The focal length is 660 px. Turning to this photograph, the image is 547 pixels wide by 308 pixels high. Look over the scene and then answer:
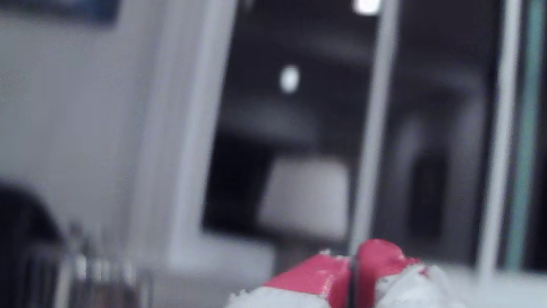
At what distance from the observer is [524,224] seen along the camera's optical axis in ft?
6.950

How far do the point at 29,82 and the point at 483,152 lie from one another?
4.815 feet

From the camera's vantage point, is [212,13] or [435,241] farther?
[435,241]

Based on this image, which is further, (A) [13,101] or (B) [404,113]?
(B) [404,113]

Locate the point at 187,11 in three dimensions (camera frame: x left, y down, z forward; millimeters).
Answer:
(253, -416, 1873)

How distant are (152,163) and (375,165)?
2.263 ft

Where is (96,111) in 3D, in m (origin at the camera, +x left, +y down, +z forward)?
(0.512, -0.121, 1.842)

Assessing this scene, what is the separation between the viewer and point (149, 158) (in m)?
1.850

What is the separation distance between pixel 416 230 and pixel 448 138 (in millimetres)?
318

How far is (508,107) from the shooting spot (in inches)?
83.29

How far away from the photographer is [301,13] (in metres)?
1.987

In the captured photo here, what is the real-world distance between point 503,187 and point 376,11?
73.0 centimetres

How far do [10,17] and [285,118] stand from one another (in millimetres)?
902

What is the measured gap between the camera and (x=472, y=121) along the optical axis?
210.1 centimetres

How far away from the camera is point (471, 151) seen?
2100mm

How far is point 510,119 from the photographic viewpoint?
6.946 feet

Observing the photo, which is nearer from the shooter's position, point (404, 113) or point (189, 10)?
point (189, 10)

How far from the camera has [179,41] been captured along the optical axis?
1.868m

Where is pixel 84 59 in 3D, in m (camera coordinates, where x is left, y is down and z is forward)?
(0.556, -0.274, 1.836)

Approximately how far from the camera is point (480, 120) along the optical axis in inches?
82.98

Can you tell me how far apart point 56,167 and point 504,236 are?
57.58 inches
